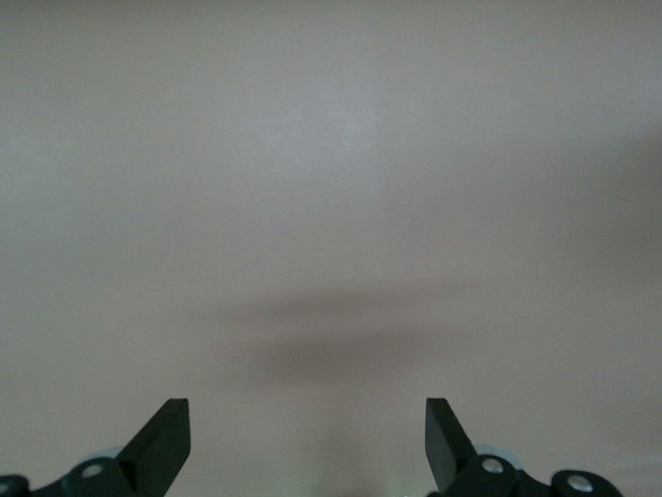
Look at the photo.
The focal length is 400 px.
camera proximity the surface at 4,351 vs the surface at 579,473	the surface at 579,473
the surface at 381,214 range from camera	620 mm
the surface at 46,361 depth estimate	655 mm
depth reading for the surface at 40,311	642 mm
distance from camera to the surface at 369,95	593 mm
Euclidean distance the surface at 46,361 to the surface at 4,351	67 mm
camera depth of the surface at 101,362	656 mm
